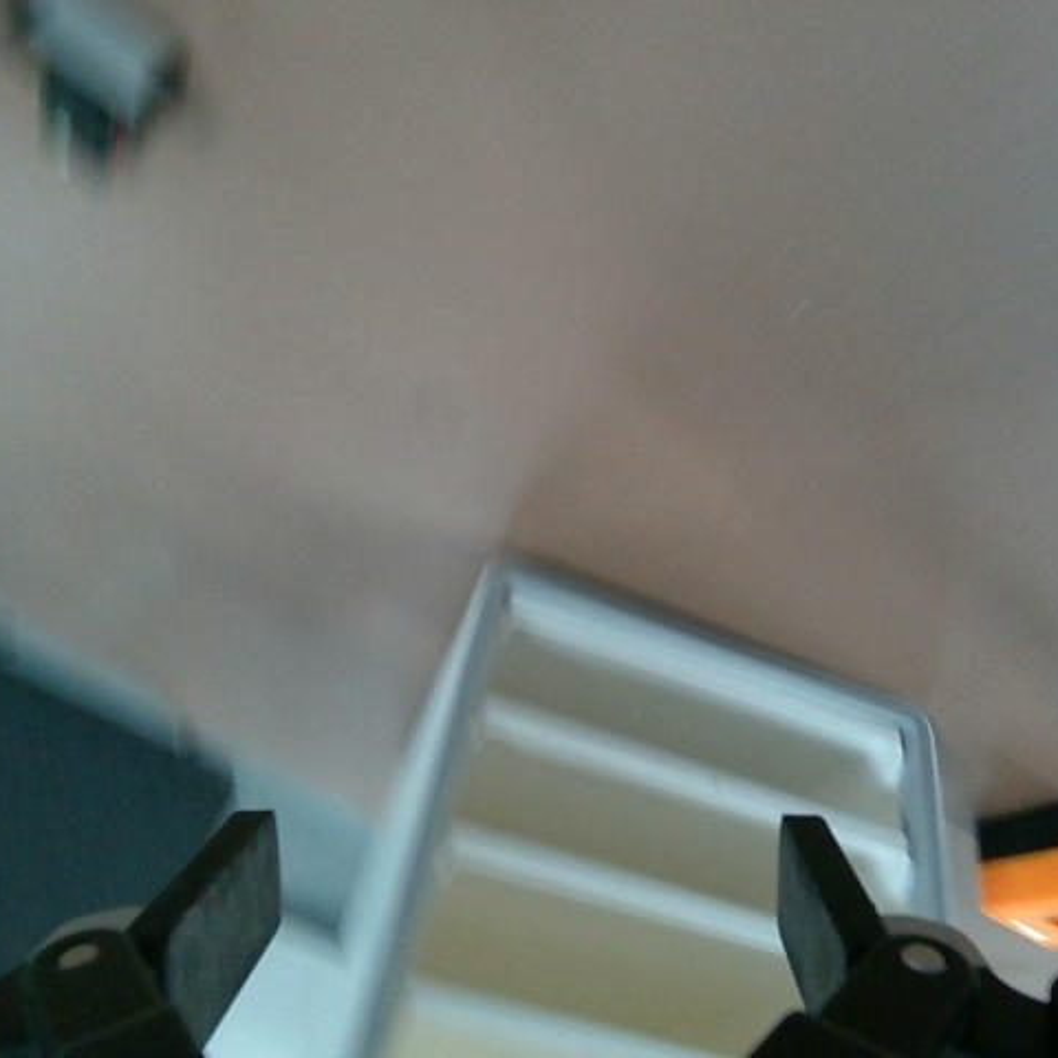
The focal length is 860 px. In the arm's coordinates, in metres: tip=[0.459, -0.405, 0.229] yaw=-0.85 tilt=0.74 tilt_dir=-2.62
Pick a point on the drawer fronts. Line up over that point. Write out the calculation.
Drawer fronts: pixel (686, 794)
Spot straight below the gripper: (659, 253)
Error right in the picture ≈ 0.037 m
Error up in the picture ≈ -0.260 m
Picture right, in the arm's axes = (cos(yaw), sin(yaw)) = (cos(-0.85), sin(-0.85)) = (0.660, -0.751)
Picture up, in the arm's axes = (-sin(yaw), cos(yaw)) = (0.751, 0.660)
Move = error right * picture right + error up * picture up = 0.037 * (0.660, -0.751) + (-0.260) * (0.751, 0.660) = (-0.171, -0.199) m
Goal = tip + move = (0.459, -0.405) + (-0.171, -0.199) = (0.288, -0.604) m
Distance to move = sqrt((-0.171)^2 + (-0.199)^2) = 0.262 m
Lined up before the move (within 0.02 m)? 0.262 >= 0.02, so no
